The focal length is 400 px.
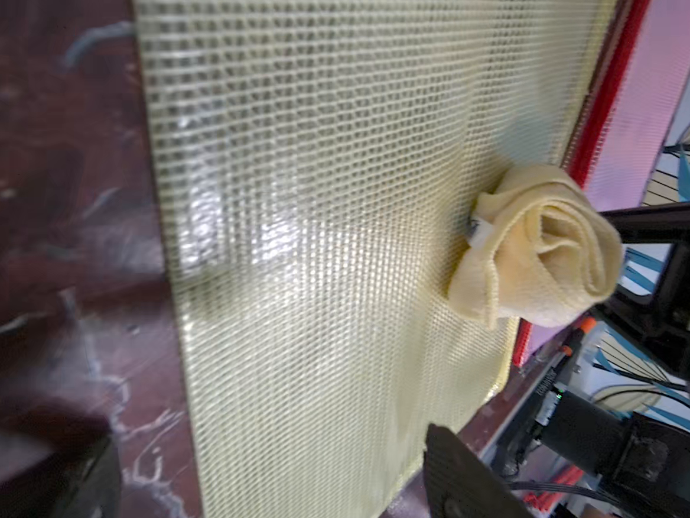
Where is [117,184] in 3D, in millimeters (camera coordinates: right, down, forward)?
(-44, -13, 70)

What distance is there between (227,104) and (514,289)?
15.4cm

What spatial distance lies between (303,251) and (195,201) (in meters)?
0.04

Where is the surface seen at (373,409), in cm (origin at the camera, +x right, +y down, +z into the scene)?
(1.1, 6.3, 19.4)

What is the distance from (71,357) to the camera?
0.248 ft

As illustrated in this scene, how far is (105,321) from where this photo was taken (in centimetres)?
7.8

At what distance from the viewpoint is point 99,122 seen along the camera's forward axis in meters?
0.06

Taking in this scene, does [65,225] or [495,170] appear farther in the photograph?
[495,170]

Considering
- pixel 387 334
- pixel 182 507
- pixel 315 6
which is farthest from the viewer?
pixel 387 334

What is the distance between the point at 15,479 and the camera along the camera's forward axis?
0.250 ft

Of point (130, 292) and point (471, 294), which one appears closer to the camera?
point (130, 292)

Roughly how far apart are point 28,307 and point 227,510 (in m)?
0.10

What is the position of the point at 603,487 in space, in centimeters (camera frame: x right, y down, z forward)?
(24.3, 20.4, 46.1)

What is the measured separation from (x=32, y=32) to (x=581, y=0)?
232 millimetres

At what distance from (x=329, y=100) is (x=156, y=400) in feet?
0.28

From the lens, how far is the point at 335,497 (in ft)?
0.65

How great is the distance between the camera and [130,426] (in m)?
0.09

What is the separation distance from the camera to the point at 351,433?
18.6 centimetres

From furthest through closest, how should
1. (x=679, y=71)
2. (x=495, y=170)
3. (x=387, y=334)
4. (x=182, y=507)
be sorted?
(x=679, y=71) > (x=495, y=170) > (x=387, y=334) > (x=182, y=507)

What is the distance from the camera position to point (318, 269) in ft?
0.41

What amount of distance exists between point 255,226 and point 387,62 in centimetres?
5.9

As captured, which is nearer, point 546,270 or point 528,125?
point 546,270

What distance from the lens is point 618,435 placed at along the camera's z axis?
0.47 meters
